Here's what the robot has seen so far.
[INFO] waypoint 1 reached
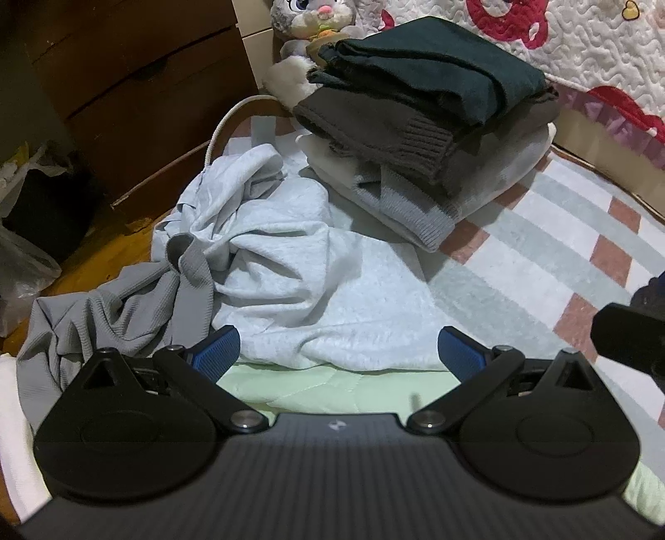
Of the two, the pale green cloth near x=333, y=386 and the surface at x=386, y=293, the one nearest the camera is the pale green cloth near x=333, y=386.
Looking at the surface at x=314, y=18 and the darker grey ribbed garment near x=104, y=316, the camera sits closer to the darker grey ribbed garment near x=104, y=316.
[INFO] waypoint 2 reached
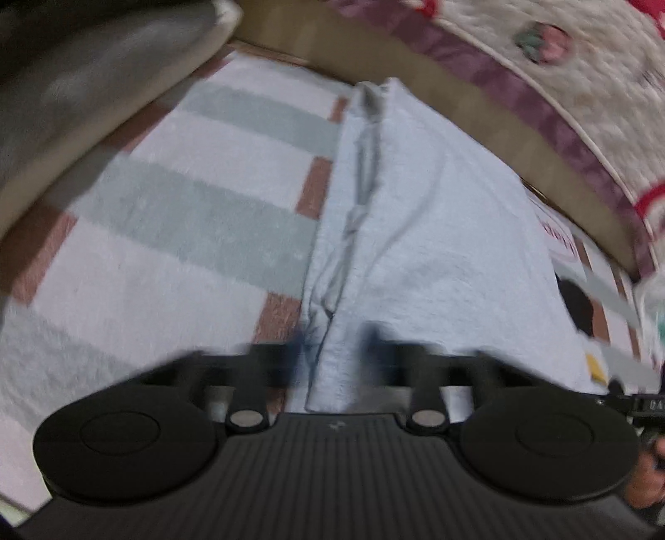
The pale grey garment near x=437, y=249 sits 7.7 inches from the camera.
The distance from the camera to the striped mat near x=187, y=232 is 6.8 inches.
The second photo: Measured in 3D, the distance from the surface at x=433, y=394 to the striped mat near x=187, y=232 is 6.3 inches.
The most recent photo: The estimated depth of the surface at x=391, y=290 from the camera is 6.7 inches.
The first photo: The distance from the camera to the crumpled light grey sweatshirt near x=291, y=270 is 11.3 inches.
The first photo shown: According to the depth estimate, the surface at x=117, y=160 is 16.7 inches from the camera.
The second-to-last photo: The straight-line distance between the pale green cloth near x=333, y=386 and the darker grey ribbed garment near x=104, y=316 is 10.0 inches.
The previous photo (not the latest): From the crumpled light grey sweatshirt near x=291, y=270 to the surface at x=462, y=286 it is 7.8 inches.
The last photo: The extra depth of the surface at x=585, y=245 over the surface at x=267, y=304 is 9.9 inches.
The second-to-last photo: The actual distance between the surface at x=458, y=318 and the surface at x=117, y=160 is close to 22.7 inches.
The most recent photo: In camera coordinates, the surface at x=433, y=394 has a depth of 2.7 inches.
